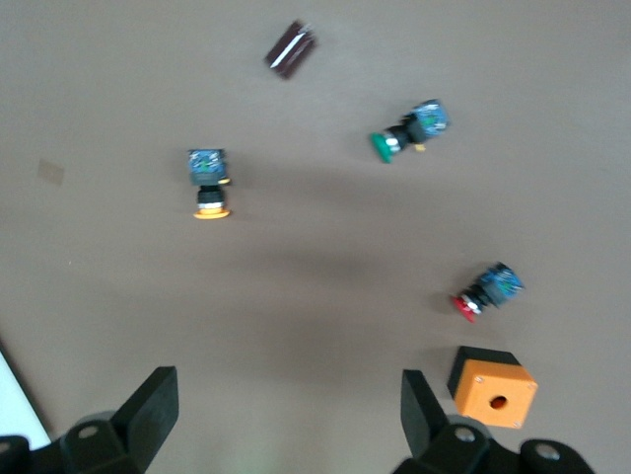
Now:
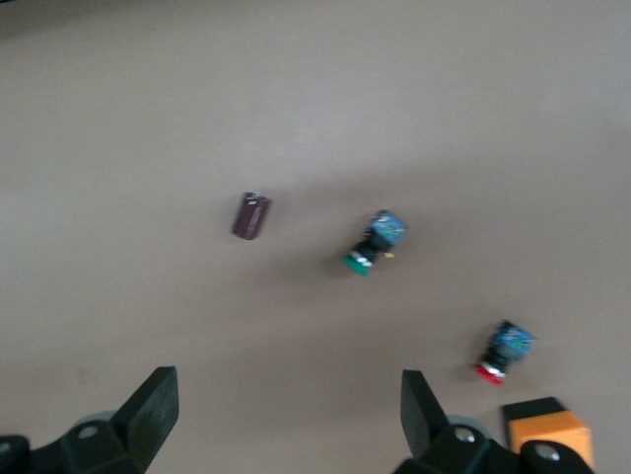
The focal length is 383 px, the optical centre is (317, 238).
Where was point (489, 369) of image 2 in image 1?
[467, 303]
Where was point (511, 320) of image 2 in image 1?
[506, 263]
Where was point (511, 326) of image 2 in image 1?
[505, 268]
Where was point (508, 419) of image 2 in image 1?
[464, 357]
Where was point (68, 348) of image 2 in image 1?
[36, 128]
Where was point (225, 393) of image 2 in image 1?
[194, 239]
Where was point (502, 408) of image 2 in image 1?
[461, 348]
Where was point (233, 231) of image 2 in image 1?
[268, 57]
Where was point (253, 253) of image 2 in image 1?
[279, 95]
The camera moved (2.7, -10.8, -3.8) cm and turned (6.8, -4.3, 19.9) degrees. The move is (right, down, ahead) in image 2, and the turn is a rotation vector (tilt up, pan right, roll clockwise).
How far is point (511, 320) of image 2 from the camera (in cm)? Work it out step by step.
Match in image 1: (506, 263)
Lens distortion: small
With the camera's turn undone = (506, 263) rotated by (-6.8, 4.3, -19.9) degrees = (549, 236)
Shift in y = 236 − 320 = -84 px
Pixels from centre = 236 − 238 = -2 px
Depth = (focal length × move down − pixels from centre × move ahead) ÷ shift = (383 × (-10.8) − (-2) × (-3.8)) ÷ (-84) = (-4136.4 − 7.6) ÷ (-84) = -4144 ÷ (-84) = 49.3 cm
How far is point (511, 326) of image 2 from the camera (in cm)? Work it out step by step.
Match in image 1: (505, 268)
Lens distortion: small
With the camera's turn undone = (505, 268) rotated by (-6.8, 4.3, -19.9) degrees = (550, 241)
Shift in y = 241 − 326 = -85 px
Pixels from centre = 241 − 238 = 3 px
Depth = (focal length × move down − pixels from centre × move ahead) ÷ shift = (383 × (-10.8) − 3 × (-3.8)) ÷ (-85) = (-4136.4 − (-11.4)) ÷ (-85) = -4125 ÷ (-85) = 48.5 cm
